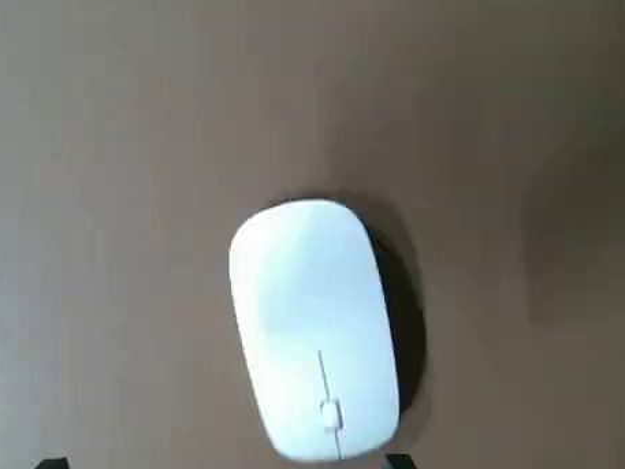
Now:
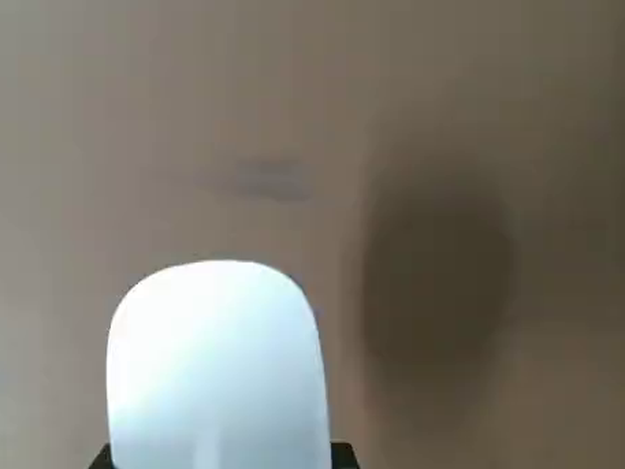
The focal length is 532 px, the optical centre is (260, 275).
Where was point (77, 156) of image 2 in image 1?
out of view
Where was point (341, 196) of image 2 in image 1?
out of view
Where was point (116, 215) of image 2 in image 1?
out of view
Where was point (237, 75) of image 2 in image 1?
out of view
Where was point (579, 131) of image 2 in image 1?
out of view
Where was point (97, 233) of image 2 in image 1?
out of view
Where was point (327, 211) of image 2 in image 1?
out of view
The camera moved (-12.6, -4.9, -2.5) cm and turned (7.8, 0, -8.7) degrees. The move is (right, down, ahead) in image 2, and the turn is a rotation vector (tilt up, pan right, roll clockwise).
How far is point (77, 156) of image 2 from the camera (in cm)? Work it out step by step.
Match in image 1: out of view, so can't triangulate
Depth by eye ≈ 24.9 cm
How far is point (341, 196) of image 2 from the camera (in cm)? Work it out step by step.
Match in image 1: out of view, so can't triangulate
Depth by eye ≈ 24.5 cm
